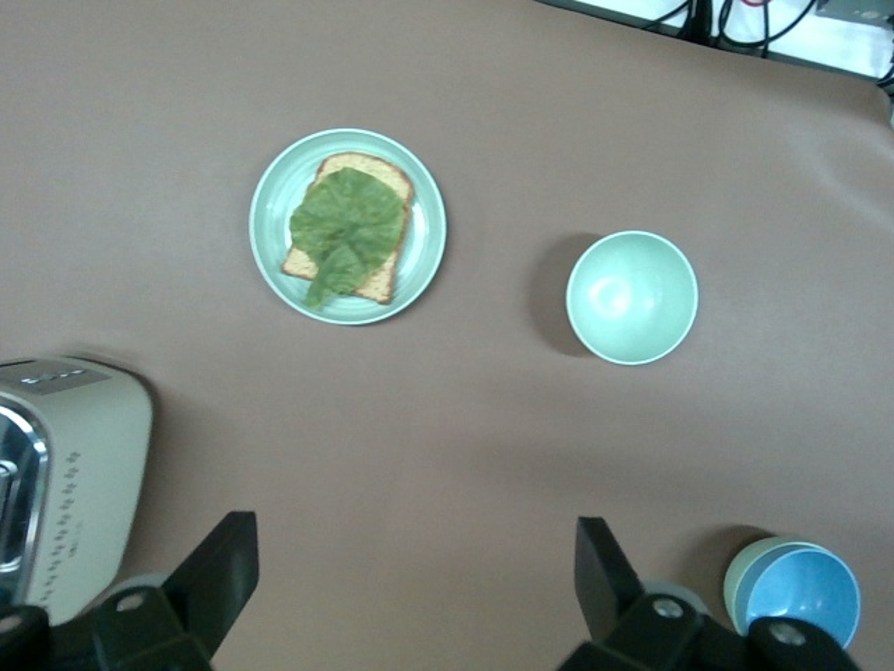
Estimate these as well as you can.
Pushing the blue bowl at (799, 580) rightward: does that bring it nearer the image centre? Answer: no
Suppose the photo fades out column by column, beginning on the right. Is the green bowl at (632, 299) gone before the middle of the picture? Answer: yes
